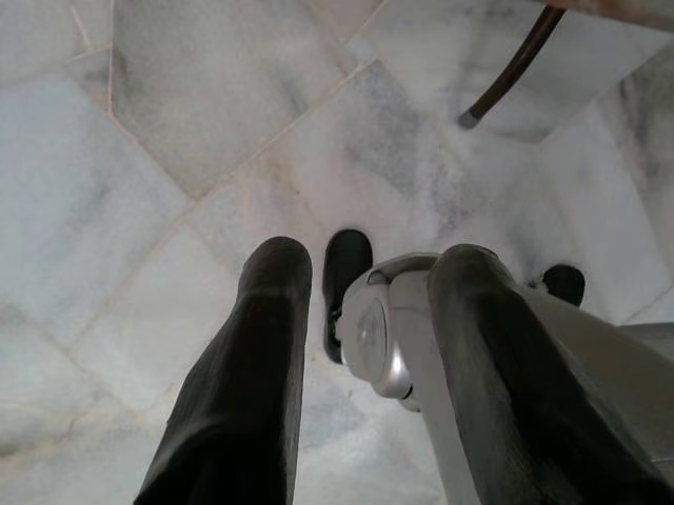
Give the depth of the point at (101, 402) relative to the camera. About 24.8 inches
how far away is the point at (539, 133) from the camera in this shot About 24.6 inches
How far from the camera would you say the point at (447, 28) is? About 23.6 inches
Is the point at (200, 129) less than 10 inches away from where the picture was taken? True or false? False
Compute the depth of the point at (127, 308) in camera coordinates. About 24.3 inches
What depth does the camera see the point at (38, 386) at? About 24.5 inches
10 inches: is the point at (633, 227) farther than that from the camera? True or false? True
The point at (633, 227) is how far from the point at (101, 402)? About 33.5 inches
